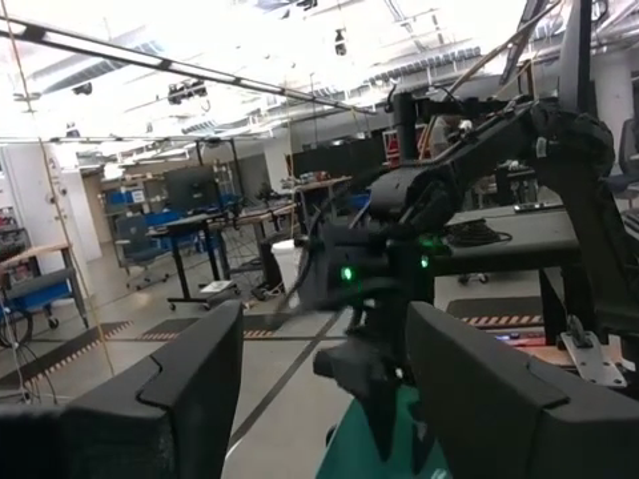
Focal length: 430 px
- What's the range from the camera to the surface at column 117, row 133? Roughly is fine.
- 5.2 meters
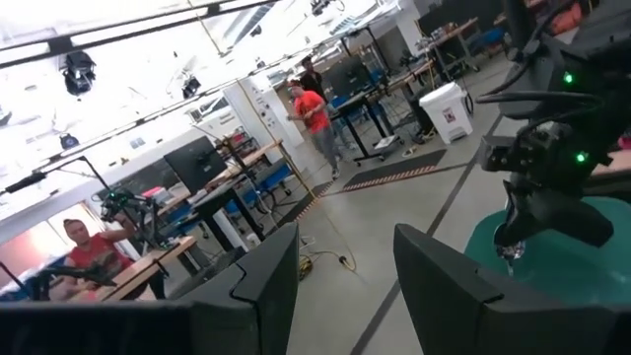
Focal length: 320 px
- What's the range from the camera to the surface at column 500, row 38? Roughly is fine.
- 5.2 meters
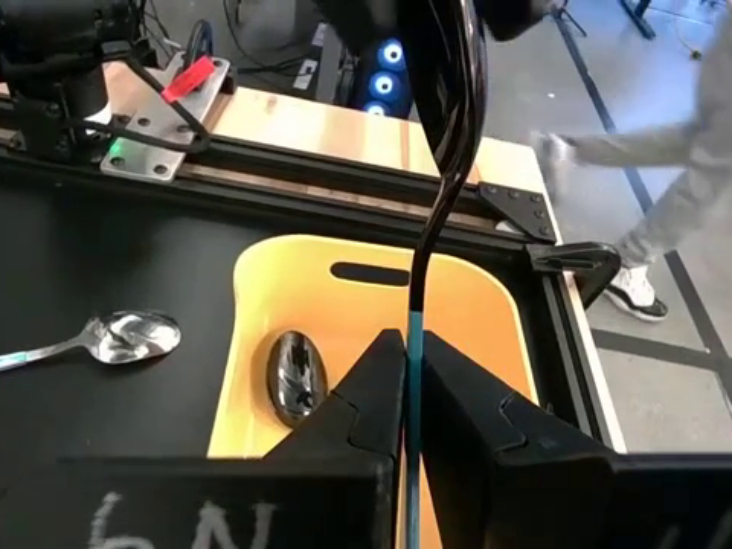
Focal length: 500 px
- What's the range from the camera to the surface at column 83, row 317? Roughly is fine.
- 0.3 meters
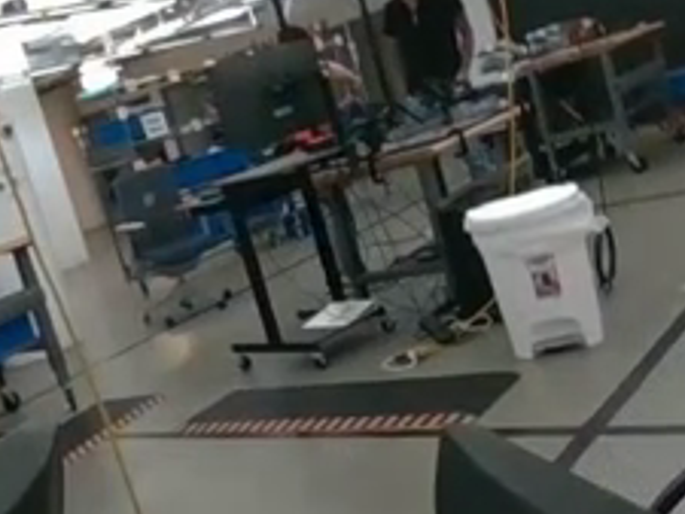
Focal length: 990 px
- What's the range from the camera to the surface at column 339, row 247? Roughly is fine.
- 5.0 meters
